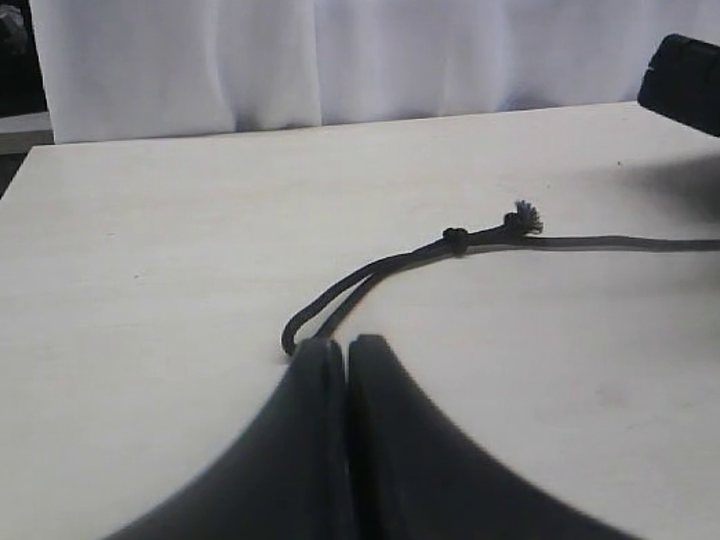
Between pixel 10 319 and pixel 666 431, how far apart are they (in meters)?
0.39

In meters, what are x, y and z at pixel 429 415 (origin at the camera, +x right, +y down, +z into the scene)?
(0.009, 0.018, 0.088)

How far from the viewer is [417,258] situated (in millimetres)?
480

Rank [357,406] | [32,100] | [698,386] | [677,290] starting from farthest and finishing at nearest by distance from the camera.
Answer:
[32,100]
[677,290]
[698,386]
[357,406]

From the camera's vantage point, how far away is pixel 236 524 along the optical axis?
2.46 inches

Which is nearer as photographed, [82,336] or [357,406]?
[357,406]

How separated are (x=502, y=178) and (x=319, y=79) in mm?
208

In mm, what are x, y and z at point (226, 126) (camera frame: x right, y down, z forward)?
(-132, -142, 662)

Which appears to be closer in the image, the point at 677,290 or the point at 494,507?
the point at 494,507

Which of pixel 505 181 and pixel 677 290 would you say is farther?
pixel 505 181

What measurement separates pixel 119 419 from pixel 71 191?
28.2 centimetres

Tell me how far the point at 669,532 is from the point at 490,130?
1.408 feet

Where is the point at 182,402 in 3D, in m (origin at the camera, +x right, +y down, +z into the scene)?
(-0.098, 0.073, 0.377)

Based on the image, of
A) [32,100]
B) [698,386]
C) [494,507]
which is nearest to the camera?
[494,507]

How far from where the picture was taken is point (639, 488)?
32.9cm

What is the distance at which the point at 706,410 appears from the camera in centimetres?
36.7

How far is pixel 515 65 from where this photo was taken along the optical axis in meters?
0.67

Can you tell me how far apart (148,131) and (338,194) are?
0.731 ft

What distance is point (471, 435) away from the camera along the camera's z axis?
35.5 cm

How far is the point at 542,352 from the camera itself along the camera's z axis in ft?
1.33

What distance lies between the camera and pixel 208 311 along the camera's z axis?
440 mm

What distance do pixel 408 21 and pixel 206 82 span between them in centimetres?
19.9

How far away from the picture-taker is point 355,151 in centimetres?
63.0
